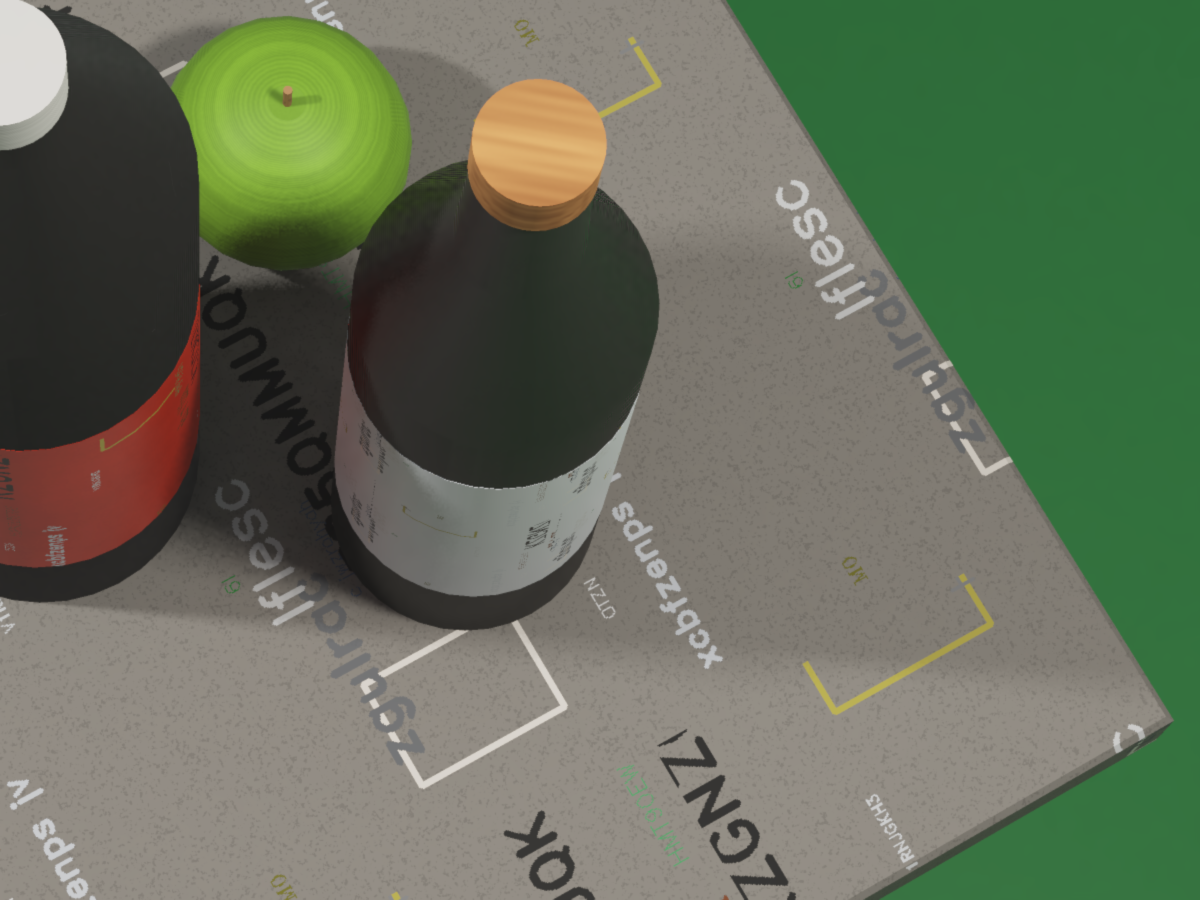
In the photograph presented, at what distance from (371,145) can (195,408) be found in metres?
0.097

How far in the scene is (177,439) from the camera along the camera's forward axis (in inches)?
47.55

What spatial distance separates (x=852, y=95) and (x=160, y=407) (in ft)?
3.248

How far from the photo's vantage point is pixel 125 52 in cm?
107.5

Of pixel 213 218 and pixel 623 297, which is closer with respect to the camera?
pixel 623 297

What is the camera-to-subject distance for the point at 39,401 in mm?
1096

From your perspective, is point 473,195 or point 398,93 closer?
point 473,195

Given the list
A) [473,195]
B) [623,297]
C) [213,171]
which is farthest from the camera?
[213,171]

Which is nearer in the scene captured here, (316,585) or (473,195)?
(473,195)

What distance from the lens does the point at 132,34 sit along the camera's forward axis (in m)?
1.332

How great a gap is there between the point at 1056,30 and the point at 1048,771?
2.902ft

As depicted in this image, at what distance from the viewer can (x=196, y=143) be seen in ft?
4.151

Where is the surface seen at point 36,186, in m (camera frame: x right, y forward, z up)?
(-0.126, 1.024, 0.059)

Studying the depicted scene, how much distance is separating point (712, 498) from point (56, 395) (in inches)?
10.64

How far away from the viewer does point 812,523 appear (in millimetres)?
1309

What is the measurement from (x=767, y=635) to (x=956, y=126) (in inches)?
33.23

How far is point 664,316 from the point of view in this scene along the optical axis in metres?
1.322

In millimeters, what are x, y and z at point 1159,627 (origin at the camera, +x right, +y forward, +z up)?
(251, 2051, -80)

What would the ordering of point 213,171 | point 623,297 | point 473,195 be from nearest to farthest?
point 473,195 → point 623,297 → point 213,171

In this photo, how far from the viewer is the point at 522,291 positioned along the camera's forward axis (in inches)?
41.95

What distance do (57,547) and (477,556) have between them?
0.114 metres

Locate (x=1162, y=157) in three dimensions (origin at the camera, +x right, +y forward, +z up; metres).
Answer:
(0.260, 2.114, 0.135)

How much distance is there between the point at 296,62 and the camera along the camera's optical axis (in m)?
1.266
